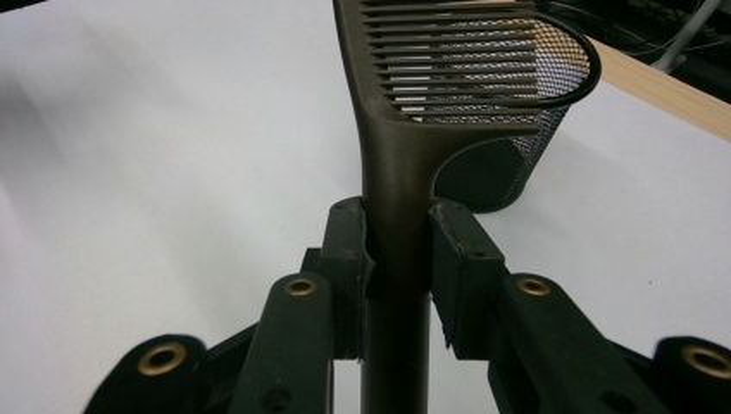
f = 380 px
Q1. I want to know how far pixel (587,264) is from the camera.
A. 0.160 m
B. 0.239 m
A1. B. 0.239 m

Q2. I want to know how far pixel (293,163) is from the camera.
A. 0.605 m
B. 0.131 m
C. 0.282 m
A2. C. 0.282 m

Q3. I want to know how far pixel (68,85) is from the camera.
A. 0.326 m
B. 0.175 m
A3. A. 0.326 m

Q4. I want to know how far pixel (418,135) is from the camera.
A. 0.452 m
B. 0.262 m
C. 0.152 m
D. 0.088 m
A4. D. 0.088 m

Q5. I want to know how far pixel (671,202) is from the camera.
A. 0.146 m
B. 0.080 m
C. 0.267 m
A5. C. 0.267 m

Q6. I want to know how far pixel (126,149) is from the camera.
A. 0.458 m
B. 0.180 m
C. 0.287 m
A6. C. 0.287 m

